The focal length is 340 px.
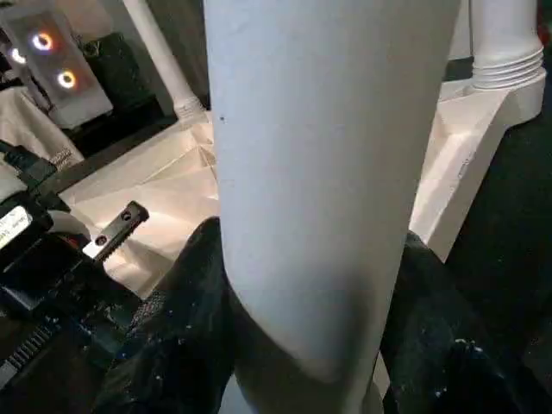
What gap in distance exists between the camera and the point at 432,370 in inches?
2.39

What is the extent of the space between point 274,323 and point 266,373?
1.6 cm

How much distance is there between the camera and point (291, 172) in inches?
2.00

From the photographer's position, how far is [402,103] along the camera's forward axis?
0.156 feet

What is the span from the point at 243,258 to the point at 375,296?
1.04 inches

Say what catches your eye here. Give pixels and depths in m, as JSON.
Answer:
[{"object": "tube", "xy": [310, 173], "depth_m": 0.051}]

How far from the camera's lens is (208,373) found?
61 millimetres

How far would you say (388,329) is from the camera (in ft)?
0.245

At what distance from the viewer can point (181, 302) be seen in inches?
2.37

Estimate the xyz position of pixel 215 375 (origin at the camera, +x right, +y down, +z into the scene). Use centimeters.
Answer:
(-1.2, 3.1, 6.4)

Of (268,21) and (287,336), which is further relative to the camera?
(287,336)

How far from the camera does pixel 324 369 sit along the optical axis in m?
0.071

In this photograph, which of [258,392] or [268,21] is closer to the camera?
[268,21]

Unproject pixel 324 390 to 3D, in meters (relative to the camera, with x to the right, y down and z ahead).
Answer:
(0.011, 0.039, 0.074)

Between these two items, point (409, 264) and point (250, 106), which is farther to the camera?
point (409, 264)

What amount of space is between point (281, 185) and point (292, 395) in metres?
0.051

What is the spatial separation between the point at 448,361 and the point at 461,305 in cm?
1.0

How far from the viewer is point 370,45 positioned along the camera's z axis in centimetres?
4.3
